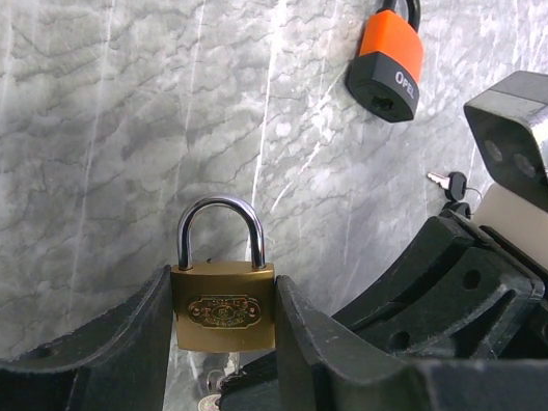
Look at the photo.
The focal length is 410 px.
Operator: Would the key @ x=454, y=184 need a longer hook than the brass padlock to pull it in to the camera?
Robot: Yes
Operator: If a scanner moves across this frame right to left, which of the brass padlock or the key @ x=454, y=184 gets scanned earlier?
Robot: The key
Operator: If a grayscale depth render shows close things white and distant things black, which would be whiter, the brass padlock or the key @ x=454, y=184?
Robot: The brass padlock
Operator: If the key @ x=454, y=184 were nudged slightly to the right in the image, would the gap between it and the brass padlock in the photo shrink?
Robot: No
